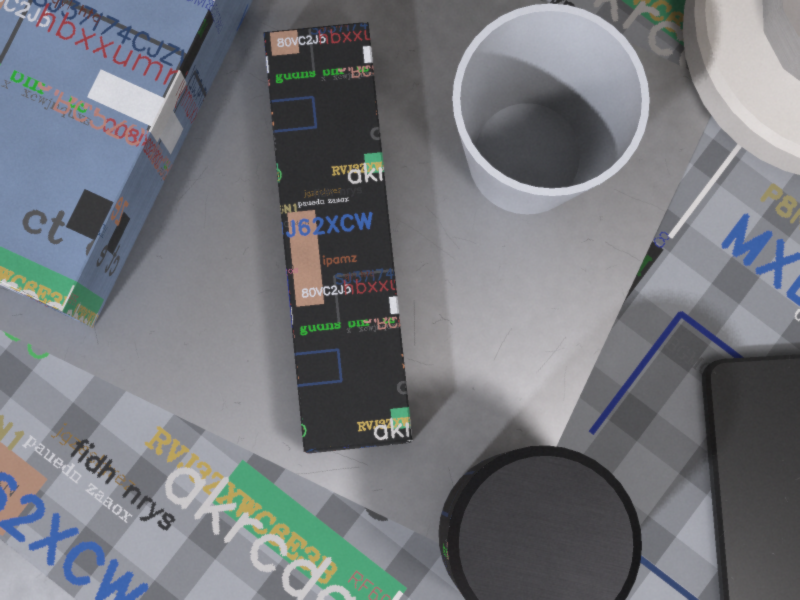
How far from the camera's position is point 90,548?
68.0 centimetres

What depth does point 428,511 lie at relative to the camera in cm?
68.1

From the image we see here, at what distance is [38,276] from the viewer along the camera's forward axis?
24.62 inches

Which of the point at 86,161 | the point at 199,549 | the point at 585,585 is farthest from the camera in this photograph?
the point at 199,549

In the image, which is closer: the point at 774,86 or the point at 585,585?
the point at 585,585

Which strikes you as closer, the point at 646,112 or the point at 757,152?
the point at 646,112

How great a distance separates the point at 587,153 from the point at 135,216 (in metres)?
0.205

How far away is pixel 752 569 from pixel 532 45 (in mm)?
250

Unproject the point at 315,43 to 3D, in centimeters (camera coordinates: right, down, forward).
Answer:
(-3.7, -11.3, 66.7)

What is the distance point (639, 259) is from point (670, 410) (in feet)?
0.232

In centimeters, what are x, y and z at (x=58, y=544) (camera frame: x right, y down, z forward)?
(-15.4, 11.0, 68.0)

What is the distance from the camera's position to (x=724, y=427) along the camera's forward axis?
67.7 cm

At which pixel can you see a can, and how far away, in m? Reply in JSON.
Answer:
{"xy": [540, 529], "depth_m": 0.571}

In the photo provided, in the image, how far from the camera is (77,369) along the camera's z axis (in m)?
0.689

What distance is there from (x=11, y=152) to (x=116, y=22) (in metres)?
0.070

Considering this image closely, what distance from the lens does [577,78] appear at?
25.79 inches

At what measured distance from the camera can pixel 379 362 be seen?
0.650 m

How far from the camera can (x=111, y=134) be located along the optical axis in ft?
2.077
